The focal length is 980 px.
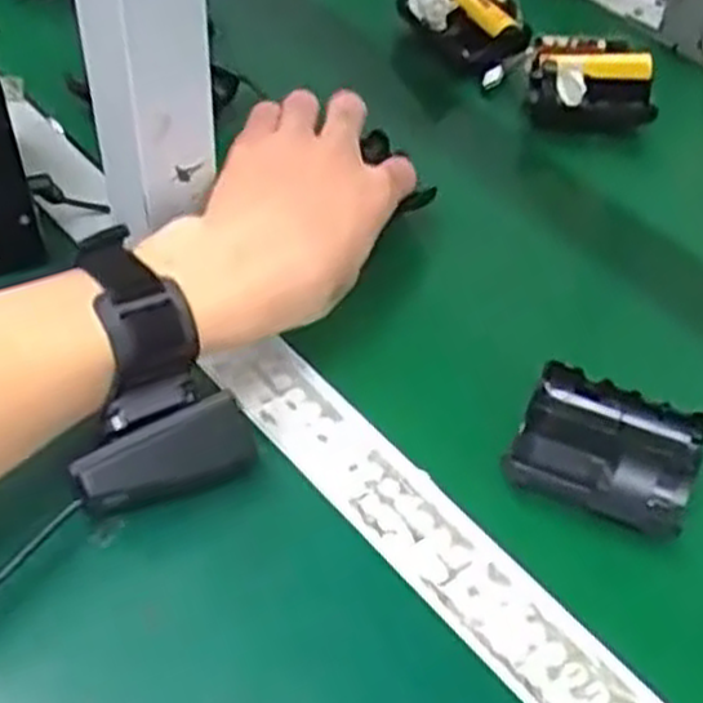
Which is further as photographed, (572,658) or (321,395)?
(321,395)

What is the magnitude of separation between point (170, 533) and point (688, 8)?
20.25 inches

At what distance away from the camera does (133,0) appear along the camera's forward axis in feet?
1.33

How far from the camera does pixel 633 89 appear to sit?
2.025 feet

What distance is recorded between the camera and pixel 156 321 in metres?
0.38

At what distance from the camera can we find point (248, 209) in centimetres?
42.0

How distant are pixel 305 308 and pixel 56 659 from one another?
0.17m

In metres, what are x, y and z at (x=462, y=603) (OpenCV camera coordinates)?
(0.044, 0.100, 0.384)

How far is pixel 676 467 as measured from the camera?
41.1 cm

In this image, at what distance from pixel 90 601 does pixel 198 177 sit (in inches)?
7.47

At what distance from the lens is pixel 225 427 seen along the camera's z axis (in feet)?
1.28

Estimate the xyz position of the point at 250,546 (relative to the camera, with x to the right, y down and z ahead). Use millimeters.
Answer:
(-41, 79, 399)

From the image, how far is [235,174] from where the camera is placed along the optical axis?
439 millimetres

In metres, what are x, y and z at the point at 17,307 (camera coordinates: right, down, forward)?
(-0.122, -0.016, 0.367)

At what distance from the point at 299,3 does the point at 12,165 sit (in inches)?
10.18

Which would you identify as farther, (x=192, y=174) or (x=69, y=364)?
(x=192, y=174)

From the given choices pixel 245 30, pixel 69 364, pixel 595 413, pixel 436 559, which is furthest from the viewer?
pixel 245 30

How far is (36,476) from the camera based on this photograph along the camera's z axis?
1.273ft

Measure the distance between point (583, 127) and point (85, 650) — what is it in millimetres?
428

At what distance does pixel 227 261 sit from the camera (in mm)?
404

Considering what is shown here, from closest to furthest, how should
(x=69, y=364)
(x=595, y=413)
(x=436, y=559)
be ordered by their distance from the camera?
(x=69, y=364) → (x=436, y=559) → (x=595, y=413)

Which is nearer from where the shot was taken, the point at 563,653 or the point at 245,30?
the point at 563,653

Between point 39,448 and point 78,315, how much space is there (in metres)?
0.05
